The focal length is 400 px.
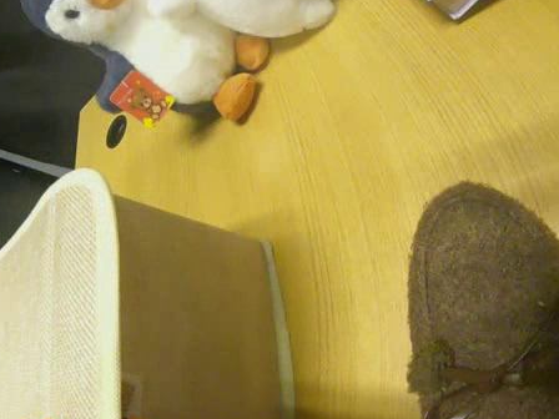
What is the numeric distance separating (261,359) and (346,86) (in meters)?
0.219

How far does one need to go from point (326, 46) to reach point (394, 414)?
297 millimetres

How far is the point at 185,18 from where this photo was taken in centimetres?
30.7

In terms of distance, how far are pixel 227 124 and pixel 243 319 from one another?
0.209 m

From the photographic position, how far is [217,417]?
187 millimetres

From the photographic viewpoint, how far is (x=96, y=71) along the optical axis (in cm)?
59.7

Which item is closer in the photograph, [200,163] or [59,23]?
[59,23]

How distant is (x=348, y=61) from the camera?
0.291 meters

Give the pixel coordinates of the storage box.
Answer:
[49, 331]

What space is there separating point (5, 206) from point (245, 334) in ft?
2.565

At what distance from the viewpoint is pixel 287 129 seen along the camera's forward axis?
1.012 ft

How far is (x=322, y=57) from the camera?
0.310 meters

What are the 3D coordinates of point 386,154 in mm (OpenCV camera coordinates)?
(71, -39, 247)

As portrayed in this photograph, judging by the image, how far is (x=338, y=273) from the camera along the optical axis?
23.9 centimetres

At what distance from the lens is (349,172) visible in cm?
26.0

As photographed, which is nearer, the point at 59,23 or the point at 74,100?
the point at 59,23

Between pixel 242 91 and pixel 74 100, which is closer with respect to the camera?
pixel 242 91

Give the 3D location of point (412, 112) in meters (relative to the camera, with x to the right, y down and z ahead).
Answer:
(0.093, -0.069, 0.242)
